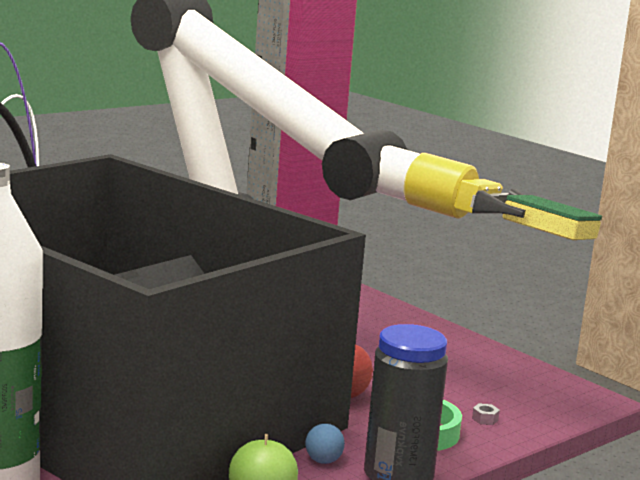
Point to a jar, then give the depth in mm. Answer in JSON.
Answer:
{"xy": [406, 403], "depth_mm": 1189}

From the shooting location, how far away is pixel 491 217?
197.18 inches

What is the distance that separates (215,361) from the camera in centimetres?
115.0

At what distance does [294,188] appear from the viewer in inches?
95.52

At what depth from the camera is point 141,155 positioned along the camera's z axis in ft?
18.167

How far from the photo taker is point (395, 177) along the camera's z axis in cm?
145.7

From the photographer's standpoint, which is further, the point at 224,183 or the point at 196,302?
the point at 224,183

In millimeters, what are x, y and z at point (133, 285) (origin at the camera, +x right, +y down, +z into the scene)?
(-162, 40, 1082)

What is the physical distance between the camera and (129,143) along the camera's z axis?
18.823 feet

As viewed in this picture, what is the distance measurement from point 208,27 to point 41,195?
0.333 m

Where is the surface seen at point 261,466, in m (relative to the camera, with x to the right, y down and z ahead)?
(-0.054, 0.208, 1.143)

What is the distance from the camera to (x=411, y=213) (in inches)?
195.76

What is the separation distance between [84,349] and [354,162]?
464 mm

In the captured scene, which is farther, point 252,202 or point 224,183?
point 224,183

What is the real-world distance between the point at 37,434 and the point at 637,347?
8.283ft

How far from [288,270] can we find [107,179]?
1.320 feet

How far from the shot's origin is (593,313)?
3497 millimetres

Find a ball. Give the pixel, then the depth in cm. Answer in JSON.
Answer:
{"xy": [325, 443], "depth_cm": 124.4}

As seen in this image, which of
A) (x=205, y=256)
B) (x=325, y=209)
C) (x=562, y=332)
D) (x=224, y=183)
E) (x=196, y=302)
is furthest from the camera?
(x=562, y=332)
